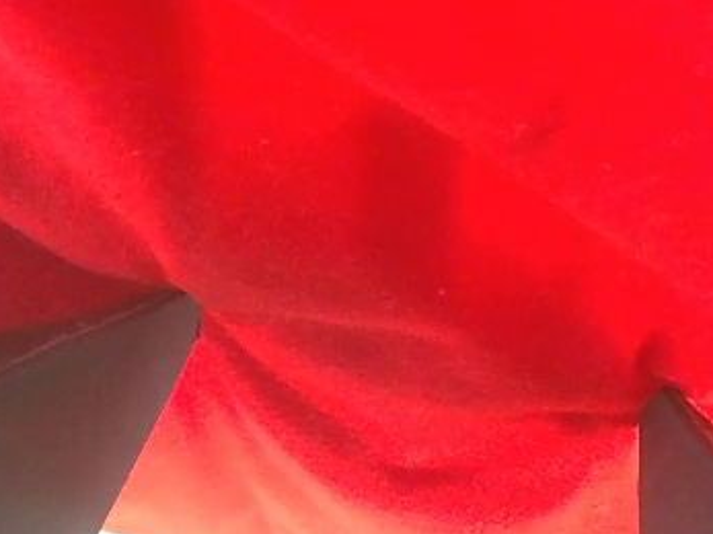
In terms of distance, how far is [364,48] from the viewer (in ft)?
0.36

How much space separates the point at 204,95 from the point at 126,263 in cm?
3.5

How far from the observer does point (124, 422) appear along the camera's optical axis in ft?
0.41

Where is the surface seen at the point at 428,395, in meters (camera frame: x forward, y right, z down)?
(0.139, 0.013, 0.022)

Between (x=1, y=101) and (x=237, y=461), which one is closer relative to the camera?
(x=1, y=101)

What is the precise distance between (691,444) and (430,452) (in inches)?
1.91

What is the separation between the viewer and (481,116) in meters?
0.11

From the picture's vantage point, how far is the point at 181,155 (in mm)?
123

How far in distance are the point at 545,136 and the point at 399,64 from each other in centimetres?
2.3

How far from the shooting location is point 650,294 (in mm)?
124

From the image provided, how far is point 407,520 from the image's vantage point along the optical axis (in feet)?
0.50

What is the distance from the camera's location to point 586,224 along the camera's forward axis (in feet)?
0.39

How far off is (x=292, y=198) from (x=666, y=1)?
61mm

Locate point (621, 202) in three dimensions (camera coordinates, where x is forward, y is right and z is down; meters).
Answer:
(0.114, 0.039, -0.010)

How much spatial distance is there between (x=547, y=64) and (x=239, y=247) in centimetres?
5.5

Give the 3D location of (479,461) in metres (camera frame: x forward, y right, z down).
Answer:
(0.146, 0.023, 0.035)

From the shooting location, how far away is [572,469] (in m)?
0.14

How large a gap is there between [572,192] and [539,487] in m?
0.06

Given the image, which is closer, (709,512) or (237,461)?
(709,512)

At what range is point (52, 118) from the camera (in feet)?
0.40
